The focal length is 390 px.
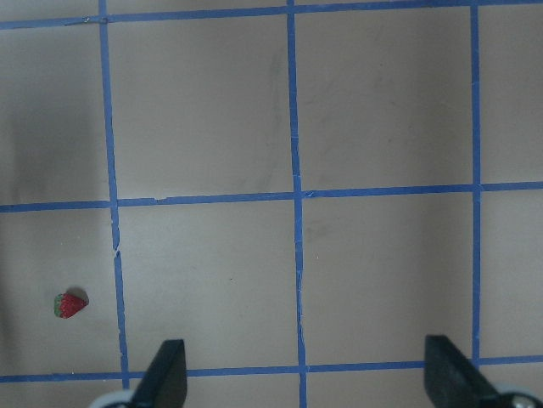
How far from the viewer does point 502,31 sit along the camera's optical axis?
0.51 meters

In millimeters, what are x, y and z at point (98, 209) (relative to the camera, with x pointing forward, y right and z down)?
(525, -232, 6)

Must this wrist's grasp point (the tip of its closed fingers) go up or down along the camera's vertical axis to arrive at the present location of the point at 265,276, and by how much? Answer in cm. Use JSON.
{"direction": "down", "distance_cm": 3.9}

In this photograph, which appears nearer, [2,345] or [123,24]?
[123,24]

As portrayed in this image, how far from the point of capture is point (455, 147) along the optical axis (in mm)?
518

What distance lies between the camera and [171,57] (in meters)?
0.51

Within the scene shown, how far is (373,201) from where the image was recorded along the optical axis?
52.5 cm

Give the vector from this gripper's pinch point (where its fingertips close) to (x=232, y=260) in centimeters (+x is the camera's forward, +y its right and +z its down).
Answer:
(37.1, -6.7, 1.7)

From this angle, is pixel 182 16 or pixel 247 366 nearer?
pixel 182 16

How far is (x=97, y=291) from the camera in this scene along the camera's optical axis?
1.752ft

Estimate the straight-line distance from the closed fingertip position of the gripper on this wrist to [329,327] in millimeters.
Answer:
399

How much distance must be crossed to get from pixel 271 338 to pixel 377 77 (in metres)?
0.38

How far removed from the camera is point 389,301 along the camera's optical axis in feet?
1.76

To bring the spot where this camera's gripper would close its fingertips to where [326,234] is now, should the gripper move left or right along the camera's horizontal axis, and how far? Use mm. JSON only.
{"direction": "right", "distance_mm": 60}

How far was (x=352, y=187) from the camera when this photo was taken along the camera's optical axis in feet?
1.72

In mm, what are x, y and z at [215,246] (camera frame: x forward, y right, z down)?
(530, -77, 56)

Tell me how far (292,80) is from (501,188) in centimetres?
31.2

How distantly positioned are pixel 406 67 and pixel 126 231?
1.400ft

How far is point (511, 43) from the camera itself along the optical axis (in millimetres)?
506

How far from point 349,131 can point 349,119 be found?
0.051 ft

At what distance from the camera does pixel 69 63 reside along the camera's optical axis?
1.675 feet

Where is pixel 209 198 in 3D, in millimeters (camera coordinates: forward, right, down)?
(524, -84, -9)

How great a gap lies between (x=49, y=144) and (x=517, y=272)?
64.9 centimetres

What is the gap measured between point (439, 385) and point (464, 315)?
1.517 ft
